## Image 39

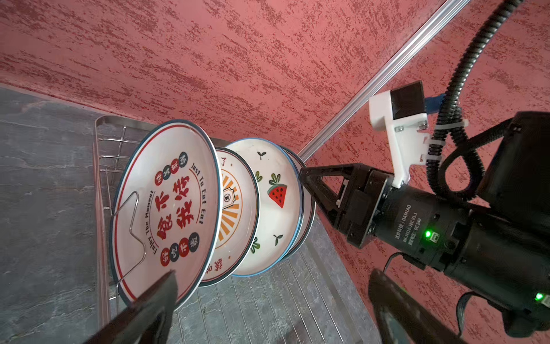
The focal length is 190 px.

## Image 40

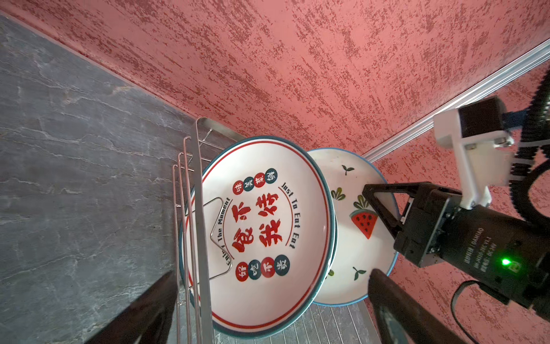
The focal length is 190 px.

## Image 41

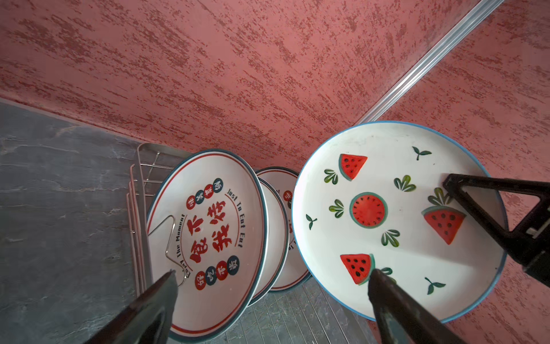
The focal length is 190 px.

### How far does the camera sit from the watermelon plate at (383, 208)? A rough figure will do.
about 231 mm

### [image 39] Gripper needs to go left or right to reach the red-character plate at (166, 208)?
left

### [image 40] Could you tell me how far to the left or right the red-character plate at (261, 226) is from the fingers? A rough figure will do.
11 mm to the left

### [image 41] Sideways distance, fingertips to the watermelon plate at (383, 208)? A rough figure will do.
134 mm to the right

